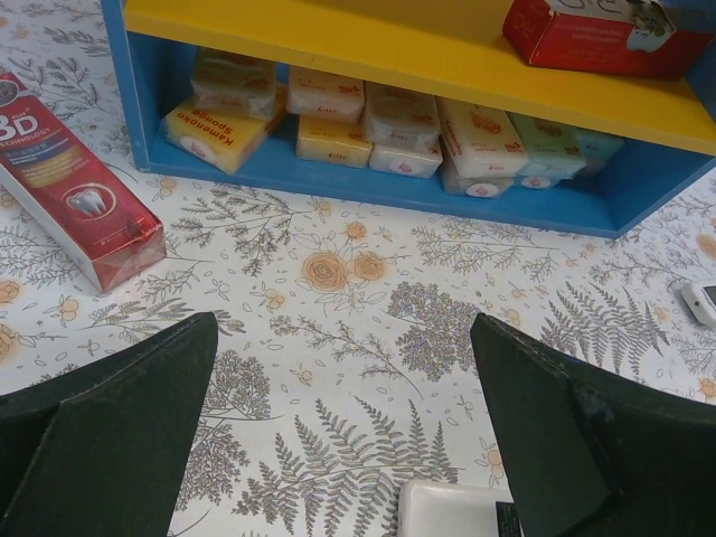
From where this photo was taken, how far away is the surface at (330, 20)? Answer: ~315 mm
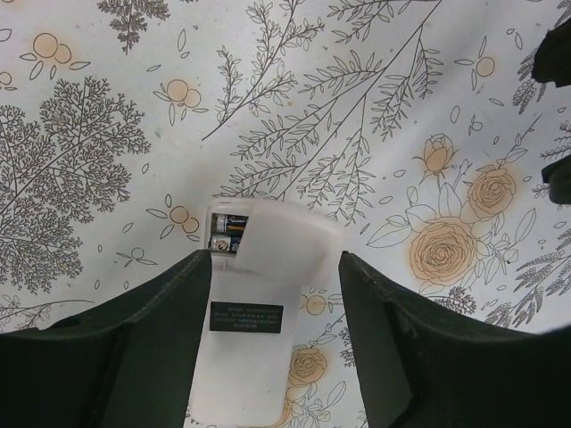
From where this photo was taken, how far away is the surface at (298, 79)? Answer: ~165 mm
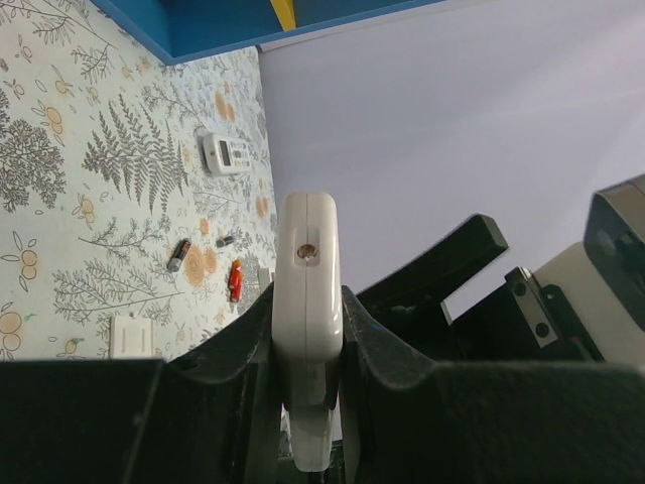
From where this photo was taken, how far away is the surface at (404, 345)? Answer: ~87 mm
